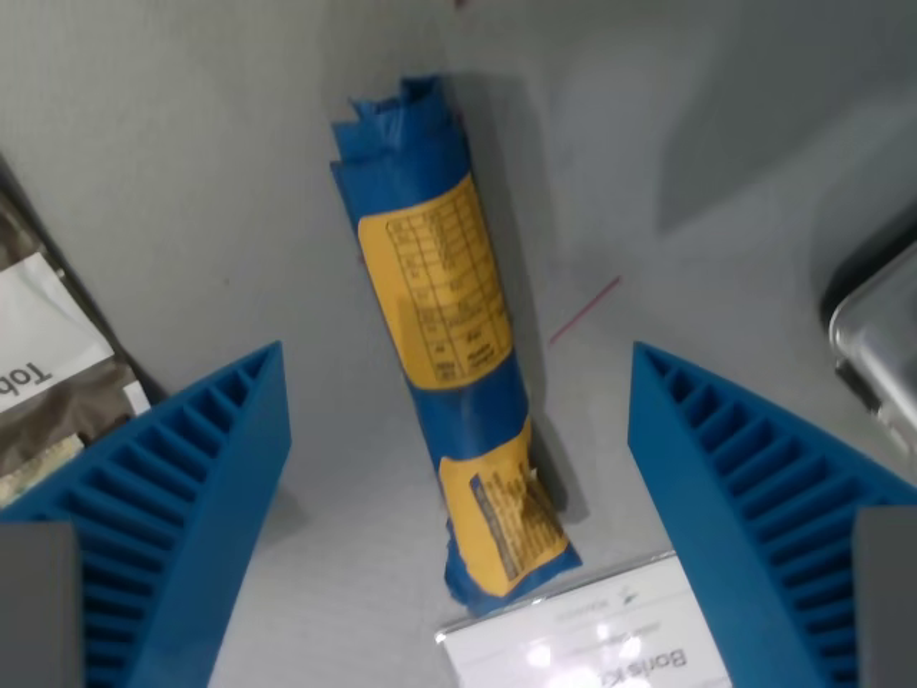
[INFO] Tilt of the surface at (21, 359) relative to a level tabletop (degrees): 3 degrees
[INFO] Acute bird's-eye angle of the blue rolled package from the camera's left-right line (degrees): 74 degrees
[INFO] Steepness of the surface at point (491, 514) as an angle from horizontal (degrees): 2 degrees
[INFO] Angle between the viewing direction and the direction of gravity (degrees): 22 degrees
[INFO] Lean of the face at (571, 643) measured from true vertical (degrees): 89 degrees
